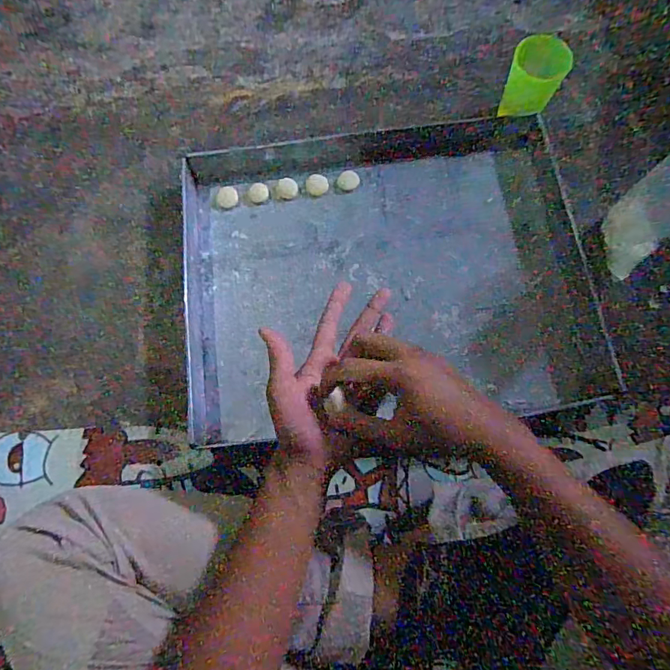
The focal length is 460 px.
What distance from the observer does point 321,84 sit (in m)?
0.745

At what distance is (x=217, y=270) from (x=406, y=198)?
292 mm

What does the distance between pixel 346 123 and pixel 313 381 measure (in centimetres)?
47.0

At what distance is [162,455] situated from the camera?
581mm

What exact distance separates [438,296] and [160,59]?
60.6 cm

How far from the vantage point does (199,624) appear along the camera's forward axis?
39.0 cm

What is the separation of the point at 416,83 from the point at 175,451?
640 mm

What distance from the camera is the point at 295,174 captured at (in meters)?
0.693

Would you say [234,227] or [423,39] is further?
[423,39]

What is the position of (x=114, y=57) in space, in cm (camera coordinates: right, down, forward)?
(-36.0, -45.4, 77.5)

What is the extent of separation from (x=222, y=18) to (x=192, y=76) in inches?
5.01

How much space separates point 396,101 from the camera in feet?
2.312

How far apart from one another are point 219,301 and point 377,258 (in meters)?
0.230

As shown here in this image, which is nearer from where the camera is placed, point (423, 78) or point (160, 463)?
point (160, 463)

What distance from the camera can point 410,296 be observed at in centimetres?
63.2

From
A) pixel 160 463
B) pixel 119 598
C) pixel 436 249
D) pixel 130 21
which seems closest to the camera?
pixel 119 598

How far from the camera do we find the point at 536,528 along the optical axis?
415 millimetres

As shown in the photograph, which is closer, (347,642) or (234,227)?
(347,642)

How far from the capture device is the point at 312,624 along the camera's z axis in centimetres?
39.9

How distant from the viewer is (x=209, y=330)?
62.1cm

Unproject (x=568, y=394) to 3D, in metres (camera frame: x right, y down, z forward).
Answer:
(0.251, 0.064, 0.485)

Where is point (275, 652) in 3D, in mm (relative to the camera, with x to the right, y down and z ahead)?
(-51, 274, 385)

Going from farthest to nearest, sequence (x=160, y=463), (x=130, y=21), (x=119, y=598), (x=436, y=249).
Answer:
(x=130, y=21), (x=436, y=249), (x=160, y=463), (x=119, y=598)
